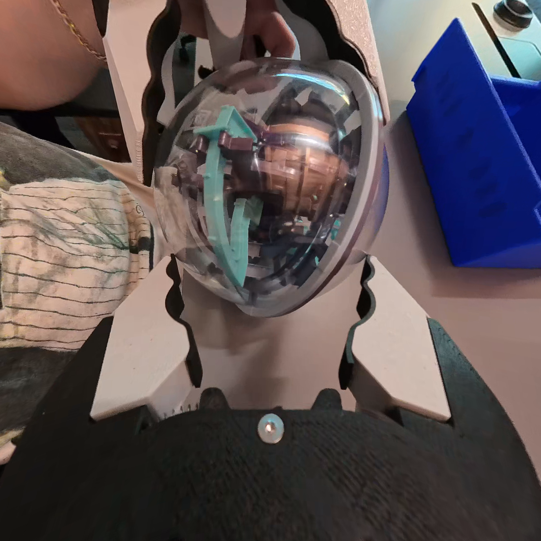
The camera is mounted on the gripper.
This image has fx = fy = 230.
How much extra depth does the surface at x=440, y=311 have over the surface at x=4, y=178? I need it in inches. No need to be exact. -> 3 in
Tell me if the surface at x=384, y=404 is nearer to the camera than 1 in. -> no
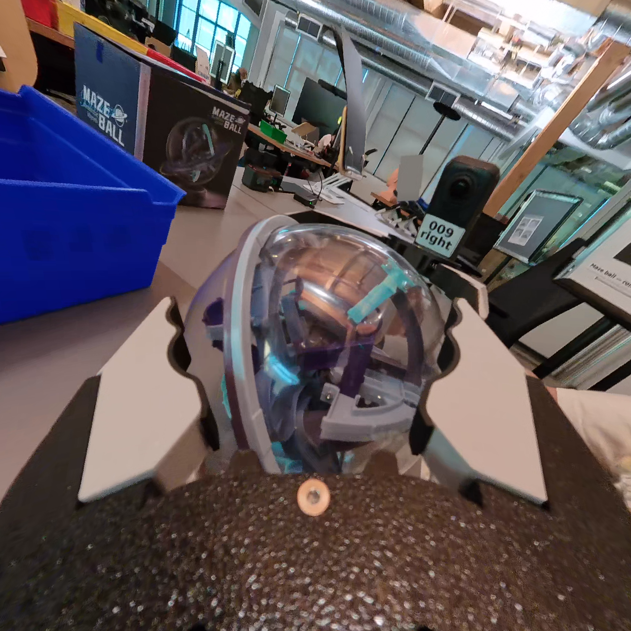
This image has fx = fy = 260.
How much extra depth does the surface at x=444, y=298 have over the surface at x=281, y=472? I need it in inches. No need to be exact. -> 4 in
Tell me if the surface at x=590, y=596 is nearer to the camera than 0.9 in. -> no
